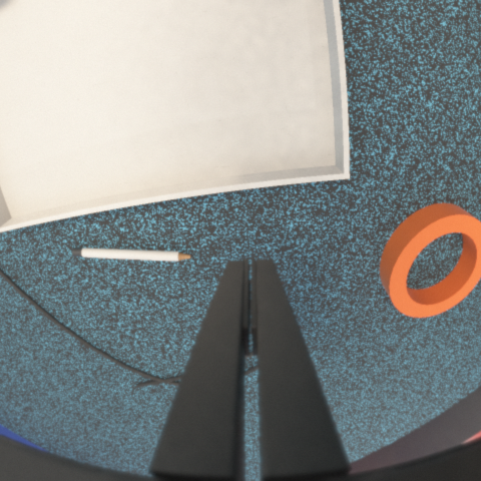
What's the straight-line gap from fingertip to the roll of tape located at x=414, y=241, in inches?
6.3 inches.

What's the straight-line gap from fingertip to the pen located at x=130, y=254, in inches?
6.2 inches.

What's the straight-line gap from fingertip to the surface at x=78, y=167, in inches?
6.8 inches.

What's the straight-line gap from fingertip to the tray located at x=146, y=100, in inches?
5.7 inches.

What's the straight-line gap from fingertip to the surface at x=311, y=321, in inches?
7.5 inches.

